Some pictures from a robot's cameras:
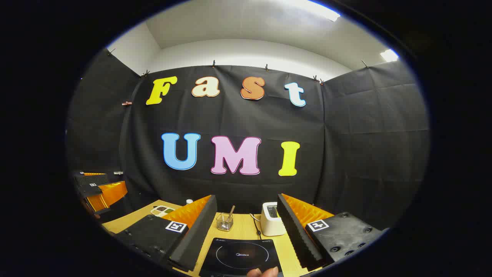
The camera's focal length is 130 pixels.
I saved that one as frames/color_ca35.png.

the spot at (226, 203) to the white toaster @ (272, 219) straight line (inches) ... 20.1
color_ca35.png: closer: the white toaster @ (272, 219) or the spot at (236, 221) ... white toaster @ (272, 219)
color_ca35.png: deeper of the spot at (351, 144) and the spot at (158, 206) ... spot at (351, 144)
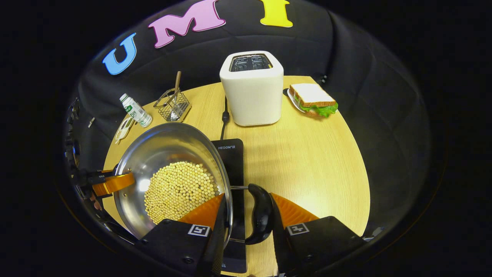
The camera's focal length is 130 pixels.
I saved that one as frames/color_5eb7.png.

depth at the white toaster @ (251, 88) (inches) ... 7.9
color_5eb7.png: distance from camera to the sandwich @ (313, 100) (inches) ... 10.3
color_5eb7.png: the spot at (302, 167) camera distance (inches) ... 9.1
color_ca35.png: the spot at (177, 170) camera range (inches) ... 33.2
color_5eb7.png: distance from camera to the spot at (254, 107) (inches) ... 9.6
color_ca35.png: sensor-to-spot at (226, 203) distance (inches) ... 33.6
